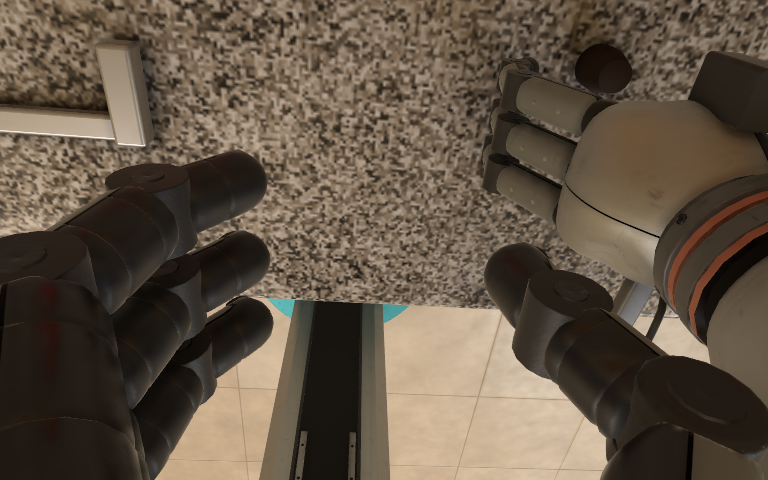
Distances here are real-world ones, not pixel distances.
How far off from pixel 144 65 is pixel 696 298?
32.0cm

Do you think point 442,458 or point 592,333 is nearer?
point 592,333

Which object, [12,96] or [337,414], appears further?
[337,414]

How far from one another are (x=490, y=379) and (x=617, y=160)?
171.8cm

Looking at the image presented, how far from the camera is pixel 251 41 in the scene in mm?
298

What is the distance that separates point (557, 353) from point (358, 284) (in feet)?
0.994

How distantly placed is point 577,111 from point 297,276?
0.257 meters

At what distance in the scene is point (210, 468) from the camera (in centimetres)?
202.1

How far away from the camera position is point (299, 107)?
1.052 feet

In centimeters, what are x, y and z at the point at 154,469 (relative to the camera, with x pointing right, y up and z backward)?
(-4.9, -4.9, -10.1)

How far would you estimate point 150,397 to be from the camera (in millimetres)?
107

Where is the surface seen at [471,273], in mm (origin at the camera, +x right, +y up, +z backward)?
(73, -28, -399)

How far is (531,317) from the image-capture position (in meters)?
0.112

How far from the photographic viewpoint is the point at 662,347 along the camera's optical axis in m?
1.720

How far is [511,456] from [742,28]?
205.9 centimetres

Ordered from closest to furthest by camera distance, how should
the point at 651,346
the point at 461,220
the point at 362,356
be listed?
1. the point at 651,346
2. the point at 461,220
3. the point at 362,356

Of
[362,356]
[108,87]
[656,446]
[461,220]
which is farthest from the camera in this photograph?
[362,356]

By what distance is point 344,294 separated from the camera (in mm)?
406

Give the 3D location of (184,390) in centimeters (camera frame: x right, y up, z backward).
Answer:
(-4.8, -3.6, -11.4)

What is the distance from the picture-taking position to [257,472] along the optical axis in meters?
2.047

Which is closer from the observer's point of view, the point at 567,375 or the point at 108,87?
the point at 567,375

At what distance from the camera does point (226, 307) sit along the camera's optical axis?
5.46 inches

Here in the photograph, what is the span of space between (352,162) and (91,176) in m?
0.187
